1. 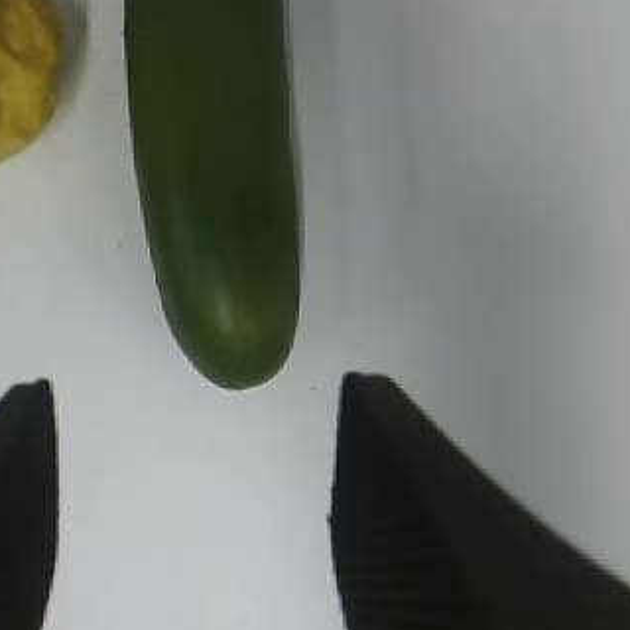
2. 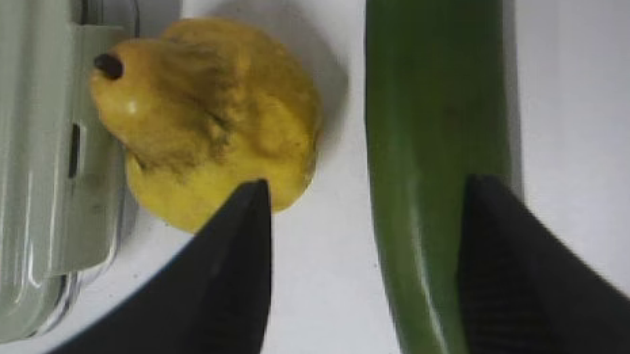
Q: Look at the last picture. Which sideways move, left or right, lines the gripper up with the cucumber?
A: right
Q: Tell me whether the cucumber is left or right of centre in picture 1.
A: left
